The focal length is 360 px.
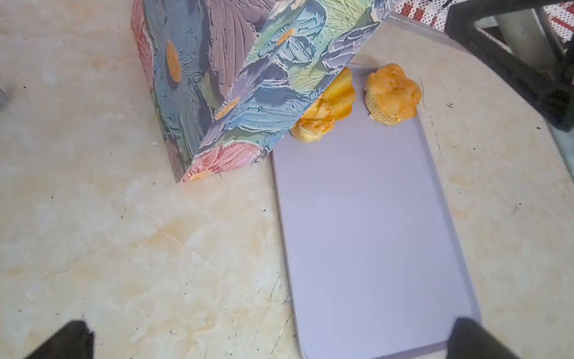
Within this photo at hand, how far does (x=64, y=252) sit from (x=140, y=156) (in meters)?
0.113

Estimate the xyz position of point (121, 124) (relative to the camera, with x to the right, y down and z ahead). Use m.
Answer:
(-0.186, -0.059, 0.399)

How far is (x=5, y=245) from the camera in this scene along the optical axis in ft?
1.066

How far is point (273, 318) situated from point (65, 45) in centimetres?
37.0

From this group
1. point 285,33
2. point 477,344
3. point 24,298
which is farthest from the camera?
point 24,298

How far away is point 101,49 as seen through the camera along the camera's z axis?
413 mm

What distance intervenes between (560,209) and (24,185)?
0.817m

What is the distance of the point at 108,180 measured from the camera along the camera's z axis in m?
0.377

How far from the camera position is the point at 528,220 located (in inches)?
25.17

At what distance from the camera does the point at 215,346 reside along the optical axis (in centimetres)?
37.7

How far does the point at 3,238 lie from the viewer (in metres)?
0.325

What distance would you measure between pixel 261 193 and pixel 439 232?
269mm

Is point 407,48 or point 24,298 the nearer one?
point 24,298

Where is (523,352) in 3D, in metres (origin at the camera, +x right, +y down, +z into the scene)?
(0.318, 0.213, 0.543)

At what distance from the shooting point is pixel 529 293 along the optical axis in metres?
0.584

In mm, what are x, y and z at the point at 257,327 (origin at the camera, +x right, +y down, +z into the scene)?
(-32, 140, 399)

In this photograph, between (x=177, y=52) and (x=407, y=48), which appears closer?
(x=177, y=52)

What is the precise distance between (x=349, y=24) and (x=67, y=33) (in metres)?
0.345

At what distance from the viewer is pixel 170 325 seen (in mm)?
365

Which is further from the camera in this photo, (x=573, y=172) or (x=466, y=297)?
(x=466, y=297)

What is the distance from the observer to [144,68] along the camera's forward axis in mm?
422

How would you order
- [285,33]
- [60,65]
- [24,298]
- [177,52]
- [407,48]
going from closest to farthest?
[285,33] < [177,52] < [24,298] < [60,65] < [407,48]

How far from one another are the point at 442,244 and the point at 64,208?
47.4 centimetres
